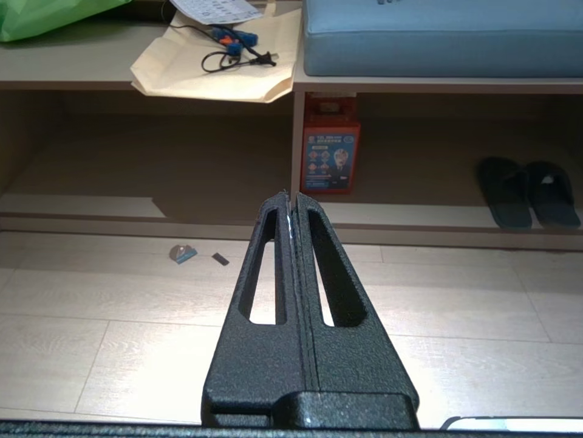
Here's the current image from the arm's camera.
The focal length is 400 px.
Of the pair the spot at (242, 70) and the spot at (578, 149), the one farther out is the spot at (578, 149).
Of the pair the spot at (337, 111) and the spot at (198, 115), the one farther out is the spot at (198, 115).
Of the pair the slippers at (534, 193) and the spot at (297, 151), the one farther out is the slippers at (534, 193).
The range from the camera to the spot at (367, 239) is 102 cm.
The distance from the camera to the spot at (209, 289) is 91 cm.
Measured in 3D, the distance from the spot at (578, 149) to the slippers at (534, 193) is 28 cm.
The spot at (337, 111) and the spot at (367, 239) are 33 cm apart.
